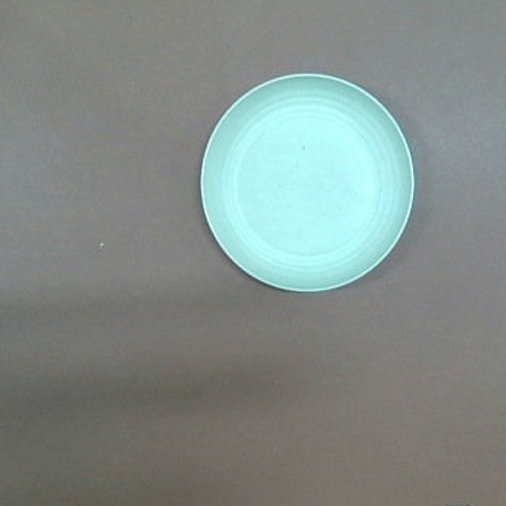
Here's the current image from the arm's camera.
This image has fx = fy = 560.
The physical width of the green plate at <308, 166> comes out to 225 mm.
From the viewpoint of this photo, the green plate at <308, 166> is 608 mm away.
